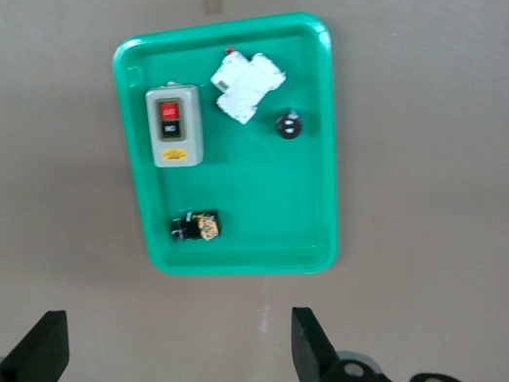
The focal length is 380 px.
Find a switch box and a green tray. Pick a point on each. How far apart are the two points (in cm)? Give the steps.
Switch box: at (173, 109), depth ≈ 45.2 cm
Green tray: at (268, 183), depth ≈ 51.0 cm
Offset in the image plane ≈ 15.2 cm
Depth offset = 51.0 − 45.2 = 5.8 cm
Straight-line distance = √(offset in the image plane² + depth offset²) = √(15.2² + 5.8²) = 16.3 cm
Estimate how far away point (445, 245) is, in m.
0.49
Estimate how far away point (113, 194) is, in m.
0.56
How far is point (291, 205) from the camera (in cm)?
51.3
